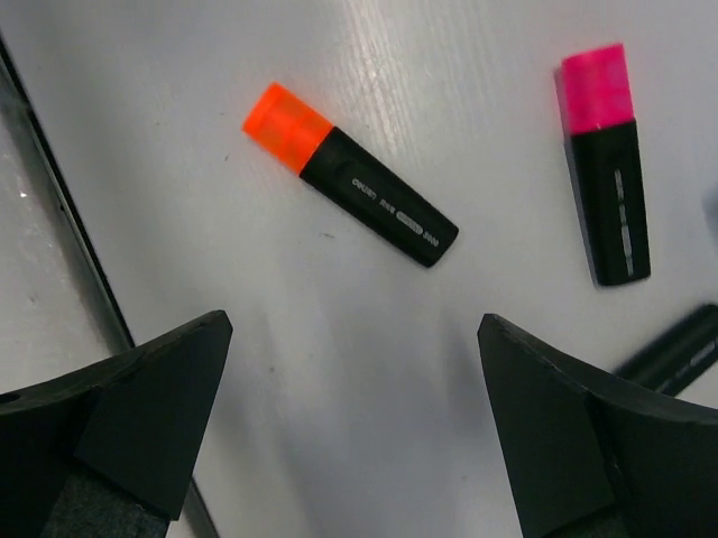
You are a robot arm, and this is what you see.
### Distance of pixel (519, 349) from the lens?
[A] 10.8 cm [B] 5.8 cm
[A]

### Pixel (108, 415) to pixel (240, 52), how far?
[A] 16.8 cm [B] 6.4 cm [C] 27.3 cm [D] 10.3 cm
[A]

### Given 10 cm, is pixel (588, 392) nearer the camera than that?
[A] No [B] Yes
[B]

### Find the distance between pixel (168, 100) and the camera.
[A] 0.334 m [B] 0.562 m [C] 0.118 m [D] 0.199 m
[D]

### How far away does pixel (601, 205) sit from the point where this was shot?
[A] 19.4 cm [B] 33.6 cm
[A]

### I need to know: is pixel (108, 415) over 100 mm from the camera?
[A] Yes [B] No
[B]

